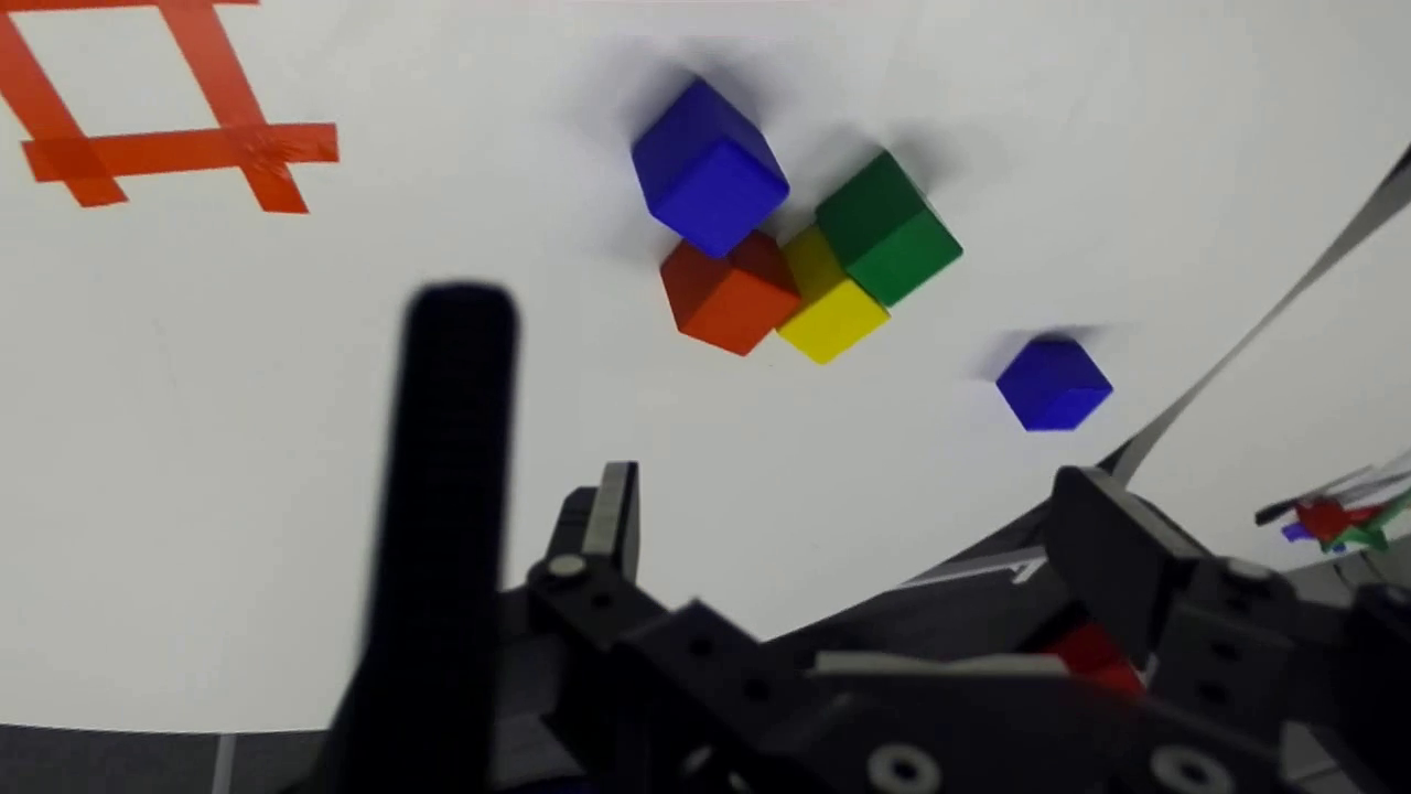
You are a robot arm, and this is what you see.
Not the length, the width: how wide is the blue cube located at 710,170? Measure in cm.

6.9 centimeters

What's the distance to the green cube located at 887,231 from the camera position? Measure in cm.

38.2 centimeters

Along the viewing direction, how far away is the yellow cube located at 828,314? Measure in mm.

415 millimeters

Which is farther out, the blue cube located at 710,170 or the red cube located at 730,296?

the red cube

